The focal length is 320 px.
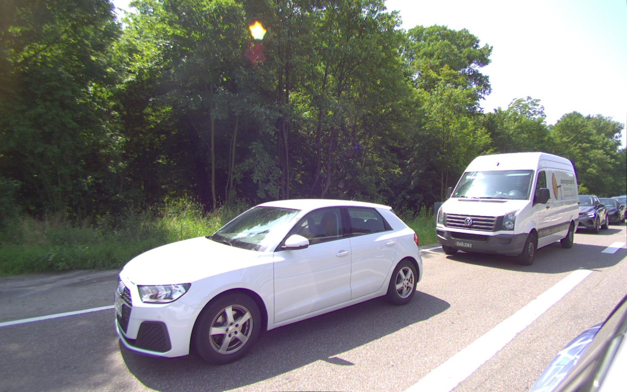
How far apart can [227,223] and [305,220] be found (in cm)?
117

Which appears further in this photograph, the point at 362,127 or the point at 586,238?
the point at 362,127

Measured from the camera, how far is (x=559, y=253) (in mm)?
8298

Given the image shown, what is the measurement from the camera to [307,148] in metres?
23.3

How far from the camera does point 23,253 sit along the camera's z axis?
6.21 m

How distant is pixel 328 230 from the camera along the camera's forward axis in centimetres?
432

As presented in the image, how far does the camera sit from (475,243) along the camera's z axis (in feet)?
23.3

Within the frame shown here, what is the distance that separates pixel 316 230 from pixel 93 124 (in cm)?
1020

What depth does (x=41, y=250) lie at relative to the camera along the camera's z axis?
6273mm

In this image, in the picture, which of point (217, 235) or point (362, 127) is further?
point (362, 127)

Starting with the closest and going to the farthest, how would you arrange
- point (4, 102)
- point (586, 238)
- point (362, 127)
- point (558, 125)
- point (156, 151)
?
point (4, 102)
point (586, 238)
point (156, 151)
point (362, 127)
point (558, 125)

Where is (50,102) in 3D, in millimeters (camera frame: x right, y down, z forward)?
(-7185, -2401, 9015)

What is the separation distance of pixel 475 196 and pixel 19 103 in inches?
471

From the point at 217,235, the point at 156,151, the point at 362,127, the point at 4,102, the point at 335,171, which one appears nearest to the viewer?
the point at 217,235

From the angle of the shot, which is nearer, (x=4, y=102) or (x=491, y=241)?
(x=491, y=241)

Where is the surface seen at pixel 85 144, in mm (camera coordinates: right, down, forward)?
(-7140, -1450, 10331)

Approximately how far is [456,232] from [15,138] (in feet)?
37.6

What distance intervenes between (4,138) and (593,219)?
20.0 metres

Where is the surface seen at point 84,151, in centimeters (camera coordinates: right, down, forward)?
(-812, -143, 1170)

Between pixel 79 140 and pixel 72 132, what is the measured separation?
0.31 metres

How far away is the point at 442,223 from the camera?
7838 millimetres

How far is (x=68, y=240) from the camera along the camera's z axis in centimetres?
752

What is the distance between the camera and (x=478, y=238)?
711 cm
